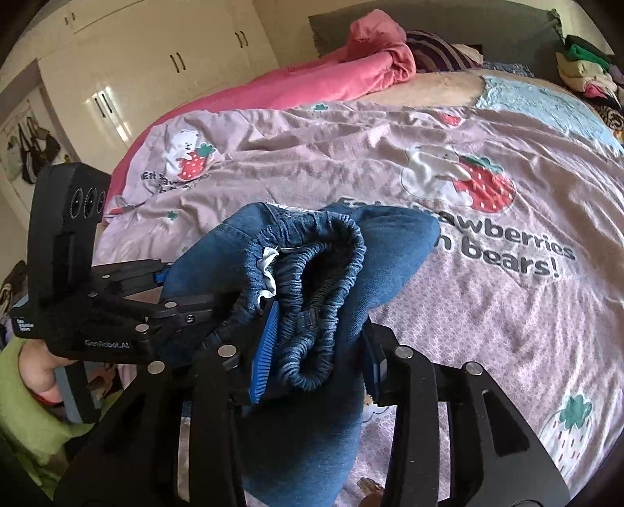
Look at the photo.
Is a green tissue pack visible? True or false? false
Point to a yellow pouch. There isn't a yellow pouch in this view.
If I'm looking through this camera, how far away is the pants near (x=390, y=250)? Roughly 5.4 inches from the viewpoint.
